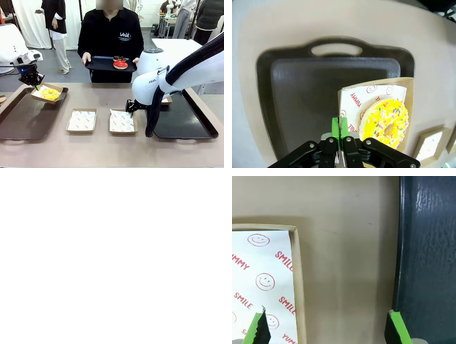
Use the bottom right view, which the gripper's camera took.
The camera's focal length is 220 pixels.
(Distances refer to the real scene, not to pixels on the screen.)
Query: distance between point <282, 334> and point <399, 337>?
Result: 14.0 cm
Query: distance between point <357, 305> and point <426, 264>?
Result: 7.3 cm
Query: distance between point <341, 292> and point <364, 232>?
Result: 5.8 cm
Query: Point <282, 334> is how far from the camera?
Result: 20.5 cm
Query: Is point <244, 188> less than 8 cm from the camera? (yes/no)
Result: no
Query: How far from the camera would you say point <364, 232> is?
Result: 17.8 cm
